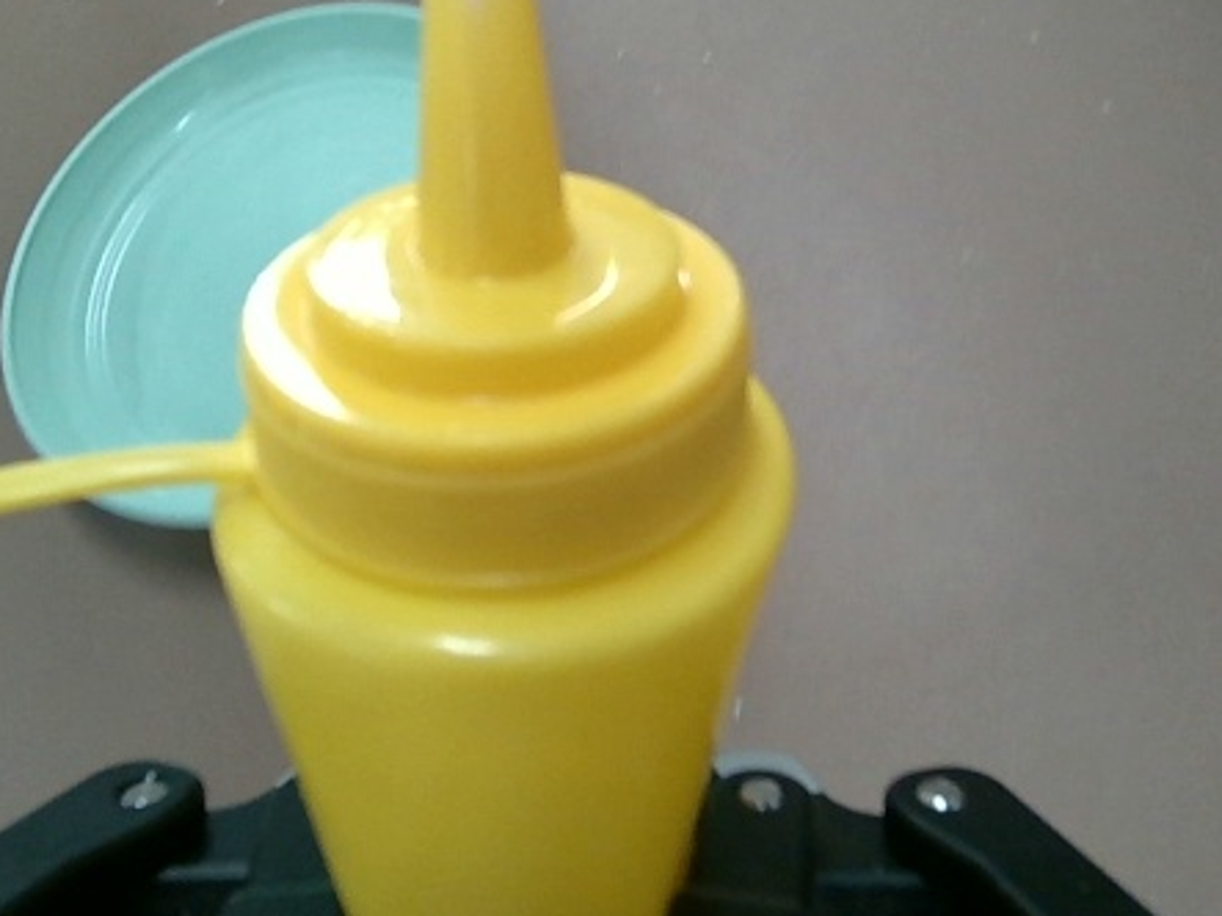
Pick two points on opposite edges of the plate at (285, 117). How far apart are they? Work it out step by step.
Actual size: about 19.4 cm
Edges: (40, 454), (353, 2)
Apparent size = sqrt((353 - 40)^2 + (454 - 2)^2) = 550 px
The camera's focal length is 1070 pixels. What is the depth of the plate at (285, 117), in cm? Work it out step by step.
Distance = focal length * actual size / apparent size = 1070 * 19.4 / 550 = 37.7 cm
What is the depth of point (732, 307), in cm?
13.0
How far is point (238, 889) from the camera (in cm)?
10.1
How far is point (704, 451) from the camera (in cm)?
9.4
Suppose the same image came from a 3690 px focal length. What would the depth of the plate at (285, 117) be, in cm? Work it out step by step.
Distance = focal length * actual size / apparent size = 3690 * 19.4 / 550 = 130.2 cm
